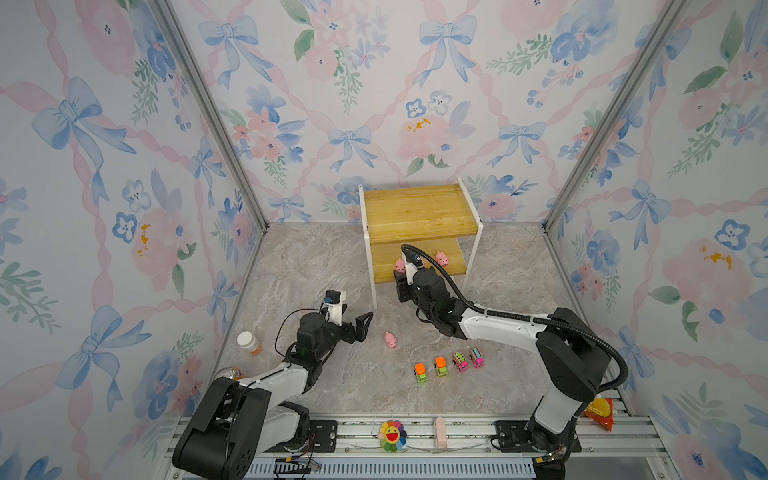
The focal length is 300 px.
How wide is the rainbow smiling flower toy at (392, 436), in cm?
7.3
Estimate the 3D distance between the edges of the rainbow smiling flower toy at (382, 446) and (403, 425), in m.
0.069
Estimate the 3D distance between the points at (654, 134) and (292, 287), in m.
1.148
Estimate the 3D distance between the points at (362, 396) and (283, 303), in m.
0.405
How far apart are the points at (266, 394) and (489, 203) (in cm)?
102.7
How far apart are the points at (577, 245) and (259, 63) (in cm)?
117.3
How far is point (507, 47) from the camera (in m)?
0.783
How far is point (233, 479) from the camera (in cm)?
41.2
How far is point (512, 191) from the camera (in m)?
1.140
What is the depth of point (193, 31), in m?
0.747
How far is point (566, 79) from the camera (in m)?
0.839
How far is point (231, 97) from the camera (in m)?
0.872
